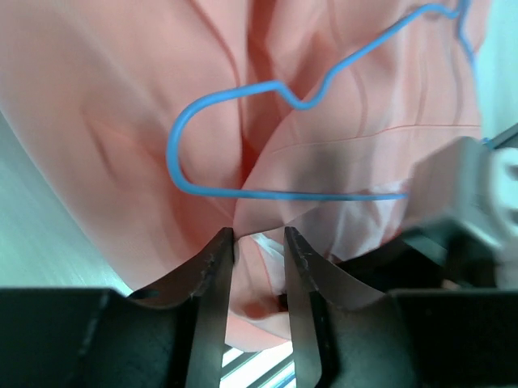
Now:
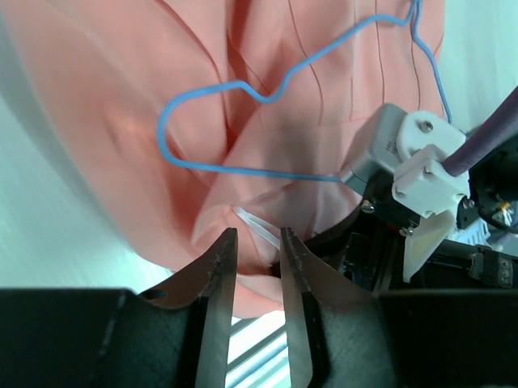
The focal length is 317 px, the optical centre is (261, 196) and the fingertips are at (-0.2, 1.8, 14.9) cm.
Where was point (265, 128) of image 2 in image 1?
[296, 140]
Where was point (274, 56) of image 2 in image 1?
[307, 52]
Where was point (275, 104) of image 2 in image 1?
[311, 111]
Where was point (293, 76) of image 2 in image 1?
[334, 77]
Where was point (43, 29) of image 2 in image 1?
out of view
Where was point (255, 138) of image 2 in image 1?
[283, 152]
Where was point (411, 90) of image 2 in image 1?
[450, 96]
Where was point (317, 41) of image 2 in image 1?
[360, 34]
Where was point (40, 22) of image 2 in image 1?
out of view
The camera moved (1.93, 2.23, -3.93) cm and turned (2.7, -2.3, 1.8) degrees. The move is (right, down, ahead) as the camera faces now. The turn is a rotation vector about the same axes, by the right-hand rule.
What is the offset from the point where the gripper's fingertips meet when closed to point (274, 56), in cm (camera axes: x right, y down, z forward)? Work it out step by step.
Same point in image 1: (307, 52)
Lens distortion: small
Corrected for the turn = (307, 52) rotated by (-2.7, 2.3, -1.8) degrees = (315, 67)
Shift in x = 315 - 274 = 41 px
Pixels from centre = 315 - 261 = 54 px
Depth = (focal length · move right - pixels from centre · move ahead) / shift = (317 · 1.93 - 54 · (-3.93)) / 41 = (611.81 - (-212.22)) / 41 = 824.03 / 41 = 20.1 cm
Right of the camera = (x - centre x) · depth / focal length = (274 - 261) · 20.1 / 317 = 0.8 cm
Down from the camera = (y - centre y) · depth / focal length = (56 - 196) · 20.1 / 317 = -8.9 cm
From the fingertips = (right, down, depth) - fingertips = (0.8, -8.9, 20.1) - (-0.2, 1.8, 14.9) = (1.0, -10.7, 5.2) cm
Would closing now pinch that exact spot? no
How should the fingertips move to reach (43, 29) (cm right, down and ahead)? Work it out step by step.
Same point in image 1: out of view, so can't triangulate
Depth ≈ 14.6 cm
Right of the camera ≈ -10.2 cm
Down from the camera ≈ -7.8 cm
From the fingertips = (right, down, depth) - fingertips = (-10.2, -7.8, 14.6) - (-0.2, 1.8, 14.9) = (-10.0, -9.6, -0.3) cm
Would closing now pinch that exact spot? no
